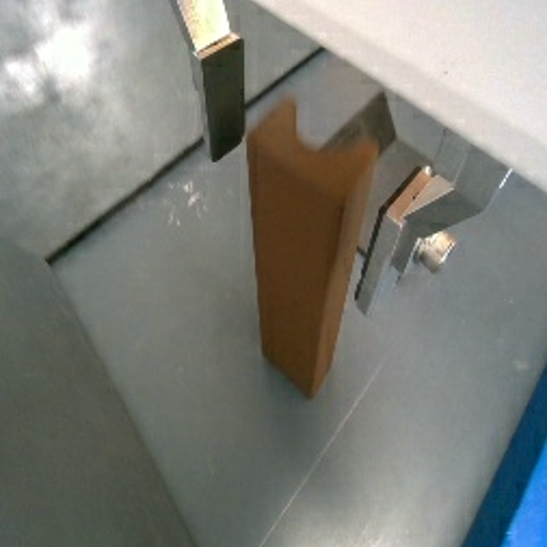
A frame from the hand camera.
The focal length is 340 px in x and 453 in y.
> I'd like the distance from the camera to pixel (22, 347). In inches, please.
~8.5 inches.
> Work out how far pixel (117, 442) is from the camera's viewpoint. In inches, please.
~8.4 inches.
> How much larger is the depth of pixel (61, 243) than that of pixel (72, 474)? In inches, please.
~4.7 inches.
> Of pixel (409, 169) and pixel (461, 433), which sits deeper in the scene?
Pixel (409, 169).
> Depth to pixel (65, 316), please. In inches, please.
~10.2 inches.
